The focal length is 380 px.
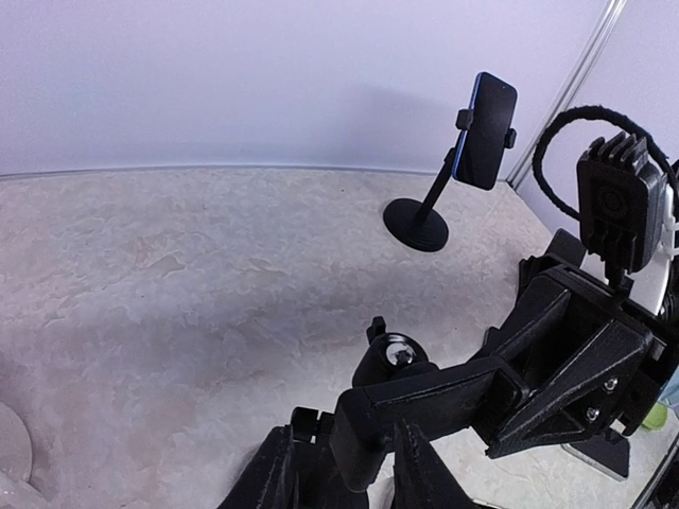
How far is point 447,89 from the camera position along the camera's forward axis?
2.071 ft

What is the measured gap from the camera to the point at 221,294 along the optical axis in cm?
40.1

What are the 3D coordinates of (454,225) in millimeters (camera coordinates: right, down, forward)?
(202, -53, 645)

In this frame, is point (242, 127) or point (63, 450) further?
point (242, 127)

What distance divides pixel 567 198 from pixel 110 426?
94.6 centimetres

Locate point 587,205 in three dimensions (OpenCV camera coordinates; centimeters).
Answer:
(9.9, -2.0, 12.8)

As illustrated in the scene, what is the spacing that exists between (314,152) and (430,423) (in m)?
0.570

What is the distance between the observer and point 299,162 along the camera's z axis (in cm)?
64.1

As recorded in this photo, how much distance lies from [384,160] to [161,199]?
42.2 cm

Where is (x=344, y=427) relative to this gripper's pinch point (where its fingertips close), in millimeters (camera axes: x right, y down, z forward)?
(0, 6, 20)

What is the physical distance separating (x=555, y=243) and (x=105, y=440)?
0.631 metres

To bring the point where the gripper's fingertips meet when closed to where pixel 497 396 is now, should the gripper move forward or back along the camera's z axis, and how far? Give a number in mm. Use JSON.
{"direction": "forward", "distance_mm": 36}

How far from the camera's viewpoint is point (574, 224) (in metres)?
0.773

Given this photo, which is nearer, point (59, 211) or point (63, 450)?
point (63, 450)

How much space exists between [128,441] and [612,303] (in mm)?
359

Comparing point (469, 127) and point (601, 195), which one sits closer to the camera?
point (601, 195)

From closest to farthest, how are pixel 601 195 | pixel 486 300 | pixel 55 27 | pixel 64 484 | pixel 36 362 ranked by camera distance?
pixel 601 195 → pixel 64 484 → pixel 36 362 → pixel 55 27 → pixel 486 300

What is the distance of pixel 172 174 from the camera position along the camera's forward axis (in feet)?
1.688

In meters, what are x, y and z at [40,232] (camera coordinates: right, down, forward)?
(-0.377, -0.028, 0.366)

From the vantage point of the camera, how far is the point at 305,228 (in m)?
0.518

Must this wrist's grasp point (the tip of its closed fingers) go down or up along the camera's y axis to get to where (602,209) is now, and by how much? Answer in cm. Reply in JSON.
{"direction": "up", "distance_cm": 6.9}

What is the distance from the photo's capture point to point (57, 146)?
0.436m

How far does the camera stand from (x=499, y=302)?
1.762 feet

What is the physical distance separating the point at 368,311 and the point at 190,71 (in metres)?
0.404

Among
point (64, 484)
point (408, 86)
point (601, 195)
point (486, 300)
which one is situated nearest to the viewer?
point (601, 195)

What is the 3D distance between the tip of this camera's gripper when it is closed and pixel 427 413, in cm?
4.1

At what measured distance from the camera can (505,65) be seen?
62.9cm
